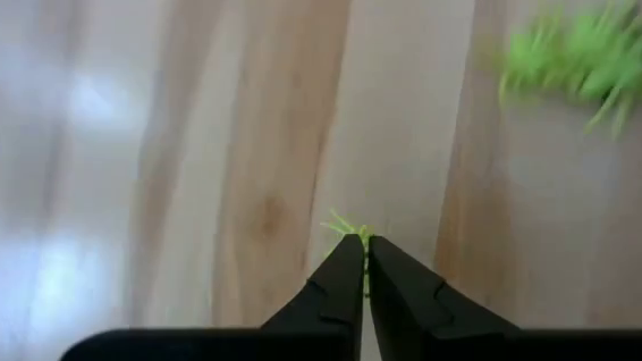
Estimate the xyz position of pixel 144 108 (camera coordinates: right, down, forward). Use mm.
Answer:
(-79, -32, 166)

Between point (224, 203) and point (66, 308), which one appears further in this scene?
point (66, 308)

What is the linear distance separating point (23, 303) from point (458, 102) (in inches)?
8.79

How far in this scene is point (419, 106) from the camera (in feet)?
0.414

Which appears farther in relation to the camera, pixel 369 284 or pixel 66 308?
pixel 66 308

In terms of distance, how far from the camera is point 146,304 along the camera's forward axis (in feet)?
0.526

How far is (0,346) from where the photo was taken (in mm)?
189

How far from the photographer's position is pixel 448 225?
0.121m

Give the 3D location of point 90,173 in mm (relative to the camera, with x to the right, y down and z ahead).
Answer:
(-109, -3, 175)

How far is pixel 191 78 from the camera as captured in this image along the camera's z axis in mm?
159

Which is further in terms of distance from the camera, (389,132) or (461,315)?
(389,132)

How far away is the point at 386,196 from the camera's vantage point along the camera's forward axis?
0.128 metres

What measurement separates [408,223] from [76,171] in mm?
157

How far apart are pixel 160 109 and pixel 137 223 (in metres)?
0.051

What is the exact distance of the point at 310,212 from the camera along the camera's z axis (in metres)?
0.137

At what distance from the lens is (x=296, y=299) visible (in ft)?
0.220

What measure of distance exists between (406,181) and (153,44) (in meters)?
0.127

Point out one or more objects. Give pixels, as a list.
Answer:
- yellow-green spider (348,226)
